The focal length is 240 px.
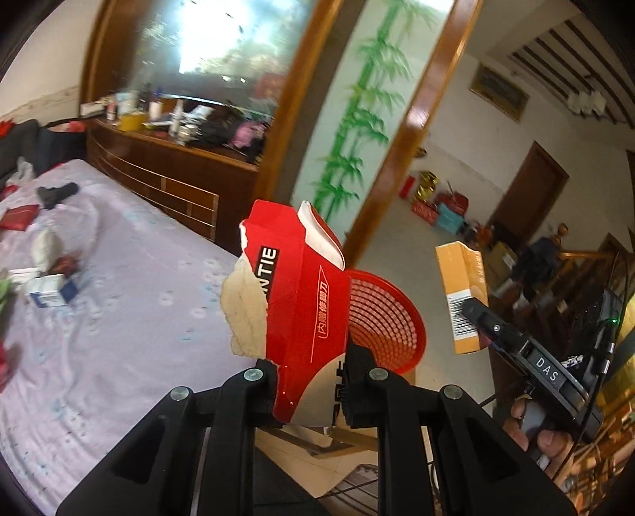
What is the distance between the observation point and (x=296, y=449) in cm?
79.0

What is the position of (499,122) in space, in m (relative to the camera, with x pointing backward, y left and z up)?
(-2.577, -2.949, 2.274)

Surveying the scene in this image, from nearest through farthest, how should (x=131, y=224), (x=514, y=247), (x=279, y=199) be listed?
(x=131, y=224), (x=279, y=199), (x=514, y=247)

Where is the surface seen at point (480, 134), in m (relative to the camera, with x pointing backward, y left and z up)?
(-2.860, -2.638, 2.096)

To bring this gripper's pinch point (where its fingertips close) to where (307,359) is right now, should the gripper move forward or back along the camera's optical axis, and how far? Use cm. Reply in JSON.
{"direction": "back", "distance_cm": 5.8}

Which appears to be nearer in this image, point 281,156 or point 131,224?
point 131,224

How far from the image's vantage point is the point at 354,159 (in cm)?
57.6

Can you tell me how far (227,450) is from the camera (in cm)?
4.0

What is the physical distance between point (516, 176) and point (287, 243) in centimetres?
463.0

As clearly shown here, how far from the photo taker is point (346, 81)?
1.535 ft

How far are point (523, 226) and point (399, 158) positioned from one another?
4552mm

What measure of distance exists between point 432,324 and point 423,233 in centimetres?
165.9

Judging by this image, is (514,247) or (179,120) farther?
(514,247)

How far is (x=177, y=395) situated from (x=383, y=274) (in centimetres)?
205.3

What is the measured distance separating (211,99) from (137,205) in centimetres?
43.7

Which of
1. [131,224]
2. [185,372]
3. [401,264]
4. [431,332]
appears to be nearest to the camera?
[185,372]

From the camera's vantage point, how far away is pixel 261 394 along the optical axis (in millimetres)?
69

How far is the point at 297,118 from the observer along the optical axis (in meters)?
0.453

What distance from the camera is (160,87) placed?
0.606 m

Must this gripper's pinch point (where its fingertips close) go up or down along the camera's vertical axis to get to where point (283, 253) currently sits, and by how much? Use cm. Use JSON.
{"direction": "up", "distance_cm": 3.8}

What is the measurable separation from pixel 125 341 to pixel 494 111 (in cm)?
460.2

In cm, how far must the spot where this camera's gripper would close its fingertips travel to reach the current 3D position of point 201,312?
24.4

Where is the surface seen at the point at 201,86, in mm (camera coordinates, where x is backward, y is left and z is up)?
(-574, 378, 583)

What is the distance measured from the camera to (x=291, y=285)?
7.5cm

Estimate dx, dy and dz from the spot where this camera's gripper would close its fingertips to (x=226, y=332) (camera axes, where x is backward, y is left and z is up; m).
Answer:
(-0.173, 0.120, -0.057)

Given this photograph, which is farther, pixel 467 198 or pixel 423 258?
pixel 467 198

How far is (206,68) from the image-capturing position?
1.745 feet
